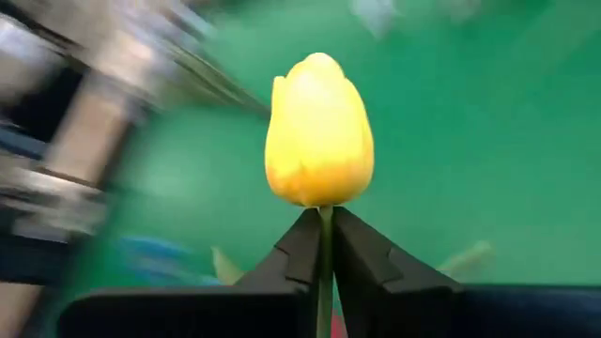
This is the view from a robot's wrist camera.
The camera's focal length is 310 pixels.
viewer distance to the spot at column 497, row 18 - 215 mm.
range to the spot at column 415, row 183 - 200 mm.
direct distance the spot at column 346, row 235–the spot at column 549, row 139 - 162 mm.
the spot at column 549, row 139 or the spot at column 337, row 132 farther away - The spot at column 549, row 139.
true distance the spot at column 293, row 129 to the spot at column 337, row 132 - 14 mm.
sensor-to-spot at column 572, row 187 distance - 157 mm.
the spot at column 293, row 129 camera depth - 96 mm.
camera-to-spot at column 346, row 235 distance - 79 mm.
